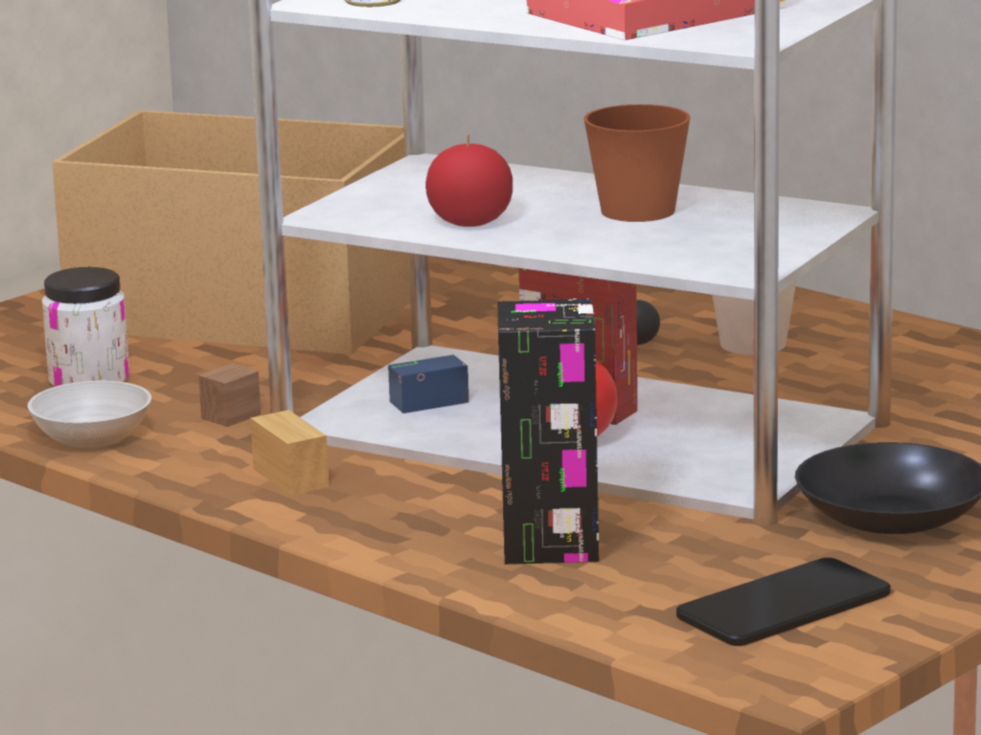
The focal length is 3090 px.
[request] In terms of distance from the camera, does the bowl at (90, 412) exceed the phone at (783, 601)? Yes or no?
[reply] Yes.
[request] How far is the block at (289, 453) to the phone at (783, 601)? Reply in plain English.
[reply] The straight-line distance between the block at (289, 453) and the phone at (783, 601) is 0.47m.
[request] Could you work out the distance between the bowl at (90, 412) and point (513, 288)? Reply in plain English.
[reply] The distance separating the bowl at (90, 412) and point (513, 288) is roughly 0.53m.
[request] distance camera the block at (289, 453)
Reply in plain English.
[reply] The block at (289, 453) is at a depth of 2.58m.
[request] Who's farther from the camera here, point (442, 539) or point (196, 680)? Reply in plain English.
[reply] Of point (442, 539) and point (196, 680), the one farther from the camera is point (196, 680).
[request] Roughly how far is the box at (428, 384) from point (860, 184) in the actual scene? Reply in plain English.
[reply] The distance from the box at (428, 384) to point (860, 184) is 2.55m.
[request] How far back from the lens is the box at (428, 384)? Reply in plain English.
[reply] From where the picture was taken, the box at (428, 384) is about 2.74m away.
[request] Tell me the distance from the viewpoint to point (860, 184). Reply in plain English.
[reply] Along the camera's viewing axis, point (860, 184) is 5.18m out.
